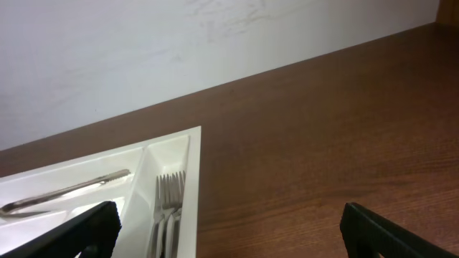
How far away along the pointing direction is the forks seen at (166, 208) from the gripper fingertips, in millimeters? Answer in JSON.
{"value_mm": 170}

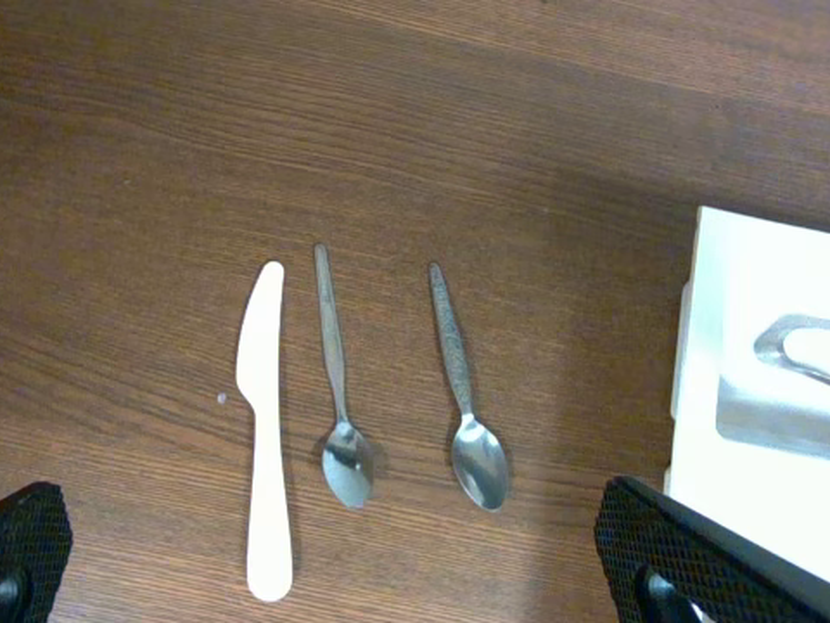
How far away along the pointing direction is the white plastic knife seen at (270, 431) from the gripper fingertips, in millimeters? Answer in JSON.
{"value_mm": 168}

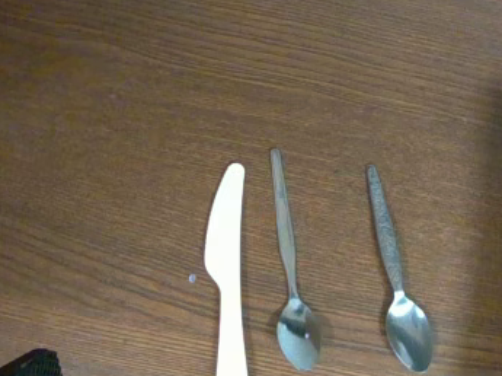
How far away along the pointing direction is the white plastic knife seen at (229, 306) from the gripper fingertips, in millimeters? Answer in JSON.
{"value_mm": 168}

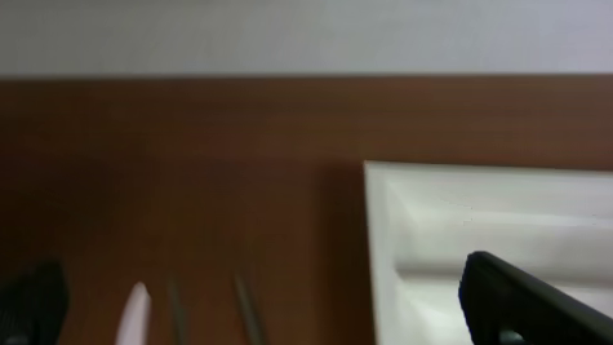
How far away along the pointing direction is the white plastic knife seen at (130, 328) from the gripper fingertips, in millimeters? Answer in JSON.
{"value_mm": 184}

